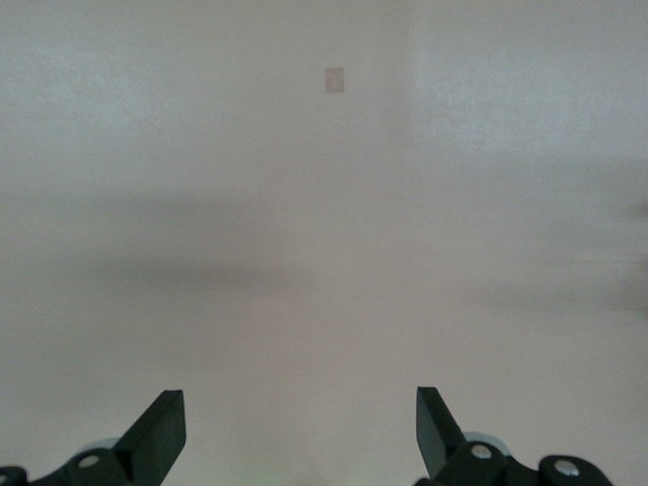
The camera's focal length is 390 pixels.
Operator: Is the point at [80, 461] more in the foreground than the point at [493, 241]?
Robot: yes
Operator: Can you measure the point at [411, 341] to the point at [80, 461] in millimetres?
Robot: The vector from the point at [411, 341] to the point at [80, 461] has a length of 508 millimetres.
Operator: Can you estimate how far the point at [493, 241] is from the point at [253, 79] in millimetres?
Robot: The segment joining the point at [253, 79] and the point at [493, 241] has a length of 379 millimetres.
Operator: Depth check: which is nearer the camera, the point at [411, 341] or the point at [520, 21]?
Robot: In the comparison between the point at [411, 341] and the point at [520, 21], the closer to the camera is the point at [520, 21].
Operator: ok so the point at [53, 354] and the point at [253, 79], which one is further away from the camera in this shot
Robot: Of the point at [53, 354] and the point at [253, 79], the camera is farther from the point at [53, 354].
